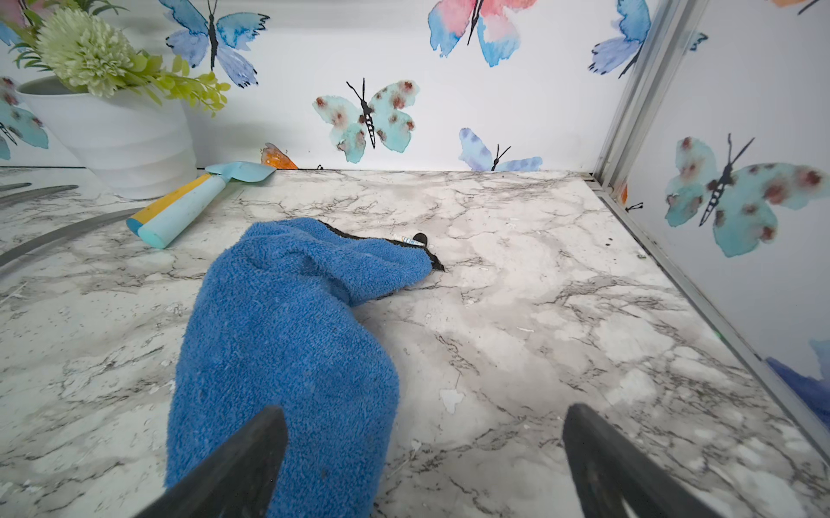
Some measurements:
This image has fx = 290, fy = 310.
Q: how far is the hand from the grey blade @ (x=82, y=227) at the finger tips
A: ~433 mm.
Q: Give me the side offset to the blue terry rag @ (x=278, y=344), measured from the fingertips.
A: Left: 77 mm.
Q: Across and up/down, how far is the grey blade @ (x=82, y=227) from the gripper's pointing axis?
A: Left: 366 mm, down: 25 mm.
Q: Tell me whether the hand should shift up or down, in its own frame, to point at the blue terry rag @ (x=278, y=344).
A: Down.
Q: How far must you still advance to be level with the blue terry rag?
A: ~59 mm.
